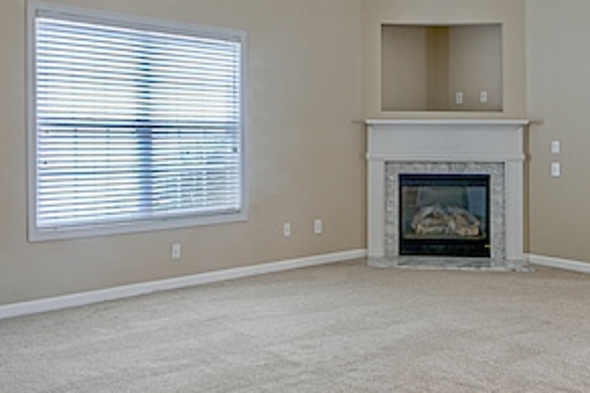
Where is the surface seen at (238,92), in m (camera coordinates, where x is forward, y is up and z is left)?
(6.24, 0.95, 0.51)

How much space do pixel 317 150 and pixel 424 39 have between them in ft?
6.78

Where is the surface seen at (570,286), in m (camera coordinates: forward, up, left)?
(5.79, -0.74, -2.29)

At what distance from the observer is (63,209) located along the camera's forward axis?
205 inches

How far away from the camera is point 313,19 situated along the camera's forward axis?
6.78 meters

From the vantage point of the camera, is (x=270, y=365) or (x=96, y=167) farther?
(x=96, y=167)

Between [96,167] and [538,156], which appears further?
[538,156]

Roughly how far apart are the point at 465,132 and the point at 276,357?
3.81 m

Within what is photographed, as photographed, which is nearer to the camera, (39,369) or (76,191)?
(39,369)

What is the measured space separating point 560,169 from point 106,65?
14.0 feet

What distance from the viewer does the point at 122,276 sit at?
5.56 m

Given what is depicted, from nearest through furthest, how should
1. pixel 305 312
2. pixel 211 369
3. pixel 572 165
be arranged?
pixel 211 369 → pixel 305 312 → pixel 572 165

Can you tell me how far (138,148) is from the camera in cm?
563

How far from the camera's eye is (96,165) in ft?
17.6

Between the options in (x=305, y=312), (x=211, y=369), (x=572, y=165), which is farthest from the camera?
(x=572, y=165)

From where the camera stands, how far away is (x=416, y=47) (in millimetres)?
7769

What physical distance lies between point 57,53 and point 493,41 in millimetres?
4556

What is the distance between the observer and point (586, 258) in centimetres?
643

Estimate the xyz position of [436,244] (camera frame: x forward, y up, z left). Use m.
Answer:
(7.20, -0.48, -1.47)

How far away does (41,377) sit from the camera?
3.69 meters

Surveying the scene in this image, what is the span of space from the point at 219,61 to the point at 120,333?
104 inches

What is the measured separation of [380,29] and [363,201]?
1828mm

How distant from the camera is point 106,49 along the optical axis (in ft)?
17.6
